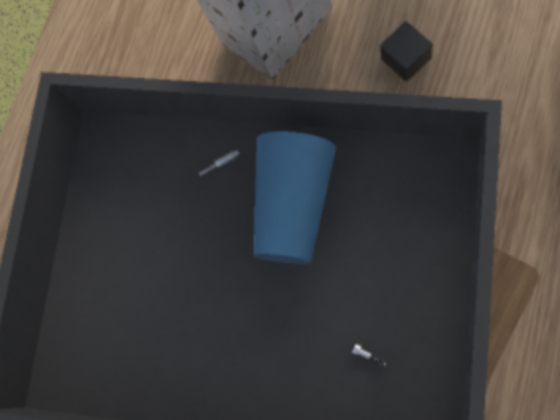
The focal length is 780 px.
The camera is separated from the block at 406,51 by 683 mm.
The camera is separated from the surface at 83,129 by 752 mm.
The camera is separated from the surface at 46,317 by 719 mm.
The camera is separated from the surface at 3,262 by 659 mm.
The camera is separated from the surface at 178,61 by 755 mm.
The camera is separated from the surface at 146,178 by 731 mm.
